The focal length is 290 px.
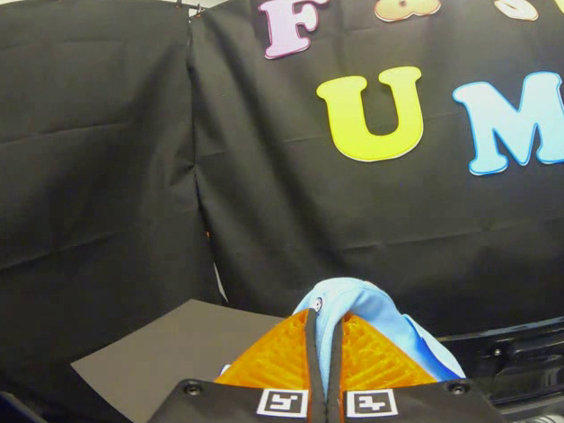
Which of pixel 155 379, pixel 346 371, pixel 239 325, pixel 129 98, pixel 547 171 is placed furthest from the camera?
pixel 129 98

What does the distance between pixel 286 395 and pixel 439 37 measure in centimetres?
99.0

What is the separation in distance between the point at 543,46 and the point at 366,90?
24.88 inches

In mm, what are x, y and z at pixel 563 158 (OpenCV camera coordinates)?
(759, -155, 513)

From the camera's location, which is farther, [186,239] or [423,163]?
[186,239]

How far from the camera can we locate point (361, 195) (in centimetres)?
83.1

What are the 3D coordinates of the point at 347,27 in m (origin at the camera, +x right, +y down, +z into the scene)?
(0.187, -0.691, 0.768)

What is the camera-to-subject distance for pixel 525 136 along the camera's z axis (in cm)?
56.4

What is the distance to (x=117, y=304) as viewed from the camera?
0.716 metres

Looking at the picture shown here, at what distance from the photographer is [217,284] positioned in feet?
3.261

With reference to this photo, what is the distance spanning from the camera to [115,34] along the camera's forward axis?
2.298ft

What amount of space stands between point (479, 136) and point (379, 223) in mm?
407

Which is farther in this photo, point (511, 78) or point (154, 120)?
point (154, 120)

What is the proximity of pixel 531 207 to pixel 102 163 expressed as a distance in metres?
1.207

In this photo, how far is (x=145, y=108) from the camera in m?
0.821

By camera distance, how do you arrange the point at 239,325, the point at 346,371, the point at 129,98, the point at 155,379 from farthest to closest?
the point at 129,98 → the point at 239,325 → the point at 155,379 → the point at 346,371

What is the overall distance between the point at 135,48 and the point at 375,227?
1.055 metres

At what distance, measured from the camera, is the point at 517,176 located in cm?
60.1

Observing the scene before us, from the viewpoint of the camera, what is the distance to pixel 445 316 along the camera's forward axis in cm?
76.0

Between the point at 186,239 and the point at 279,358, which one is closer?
the point at 279,358

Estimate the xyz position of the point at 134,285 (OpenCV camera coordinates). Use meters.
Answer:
(-0.443, 0.250, 0.768)

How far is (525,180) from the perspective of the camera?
23.22 inches

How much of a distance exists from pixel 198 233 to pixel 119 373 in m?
0.665
